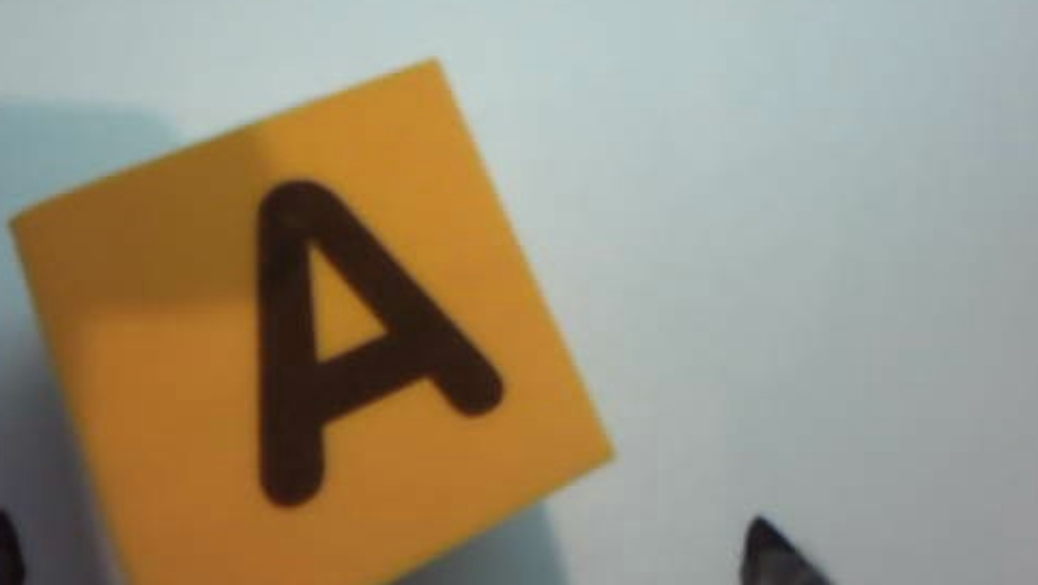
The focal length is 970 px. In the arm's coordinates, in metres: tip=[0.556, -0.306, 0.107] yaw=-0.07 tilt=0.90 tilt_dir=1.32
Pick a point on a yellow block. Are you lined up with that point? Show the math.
Yellow block: pixel (312, 360)
Going straight down, the gripper lands at: (374, 553)
Offset right in the image ≈ -0.007 m
Offset up in the image ≈ 0.017 m
Image right, in the arm's axes = (cos(yaw), sin(yaw)) = (cos(-0.07), sin(-0.07)) = (0.998, -0.070)
Image up, in the arm's axes = (-sin(yaw), cos(yaw)) = (0.070, 0.998)
Move = offset right × image right + offset up × image up = -0.007 × (0.998, -0.070) + 0.017 × (0.070, 0.998) = (-0.006, 0.017) m
Target = tip + move = (0.556, -0.306) + (-0.006, 0.017) = (0.550, -0.289) m
Length of the move = √((-0.006)² + 0.017²) = 0.018 m
Lined up (within 0.02 m)? 0.018 < 0.02, so yes
